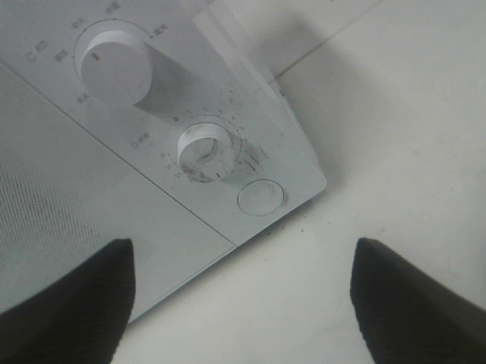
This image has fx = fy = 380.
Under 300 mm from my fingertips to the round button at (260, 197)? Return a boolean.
True
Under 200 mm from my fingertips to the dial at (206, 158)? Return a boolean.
True
